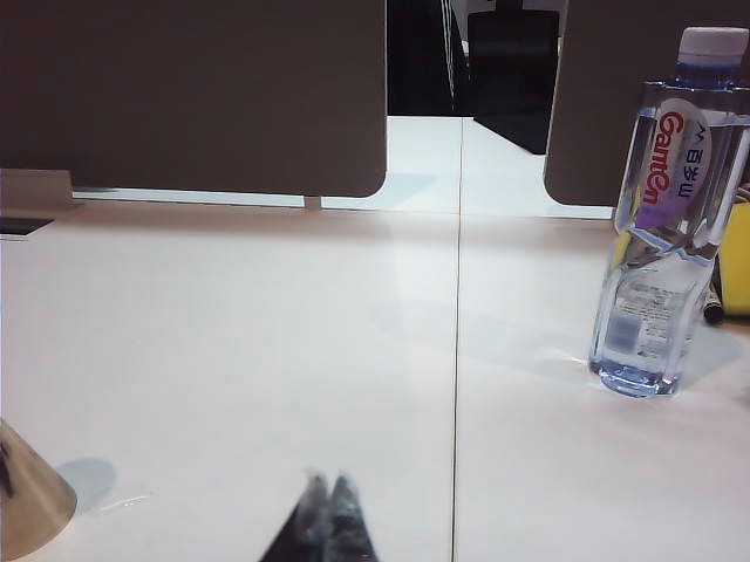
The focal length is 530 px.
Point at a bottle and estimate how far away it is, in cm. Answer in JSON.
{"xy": [691, 135], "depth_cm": 28.6}
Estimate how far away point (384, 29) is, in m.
0.599
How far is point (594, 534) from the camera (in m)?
0.274
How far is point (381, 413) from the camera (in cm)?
35.6
